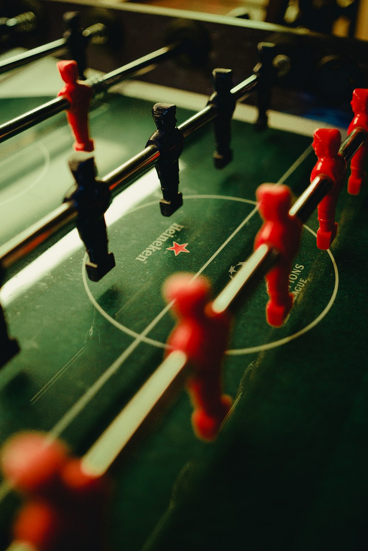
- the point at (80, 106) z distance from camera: 78.9 centimeters.
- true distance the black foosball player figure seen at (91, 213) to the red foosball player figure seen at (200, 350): 17.5 centimeters.
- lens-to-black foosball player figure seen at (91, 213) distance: 59.5 centimeters.
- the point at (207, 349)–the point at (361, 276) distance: 26.4 centimeters.
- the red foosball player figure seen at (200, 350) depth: 47.7 centimeters.
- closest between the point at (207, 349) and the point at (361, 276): The point at (207, 349).
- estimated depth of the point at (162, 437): 56.3 centimeters.
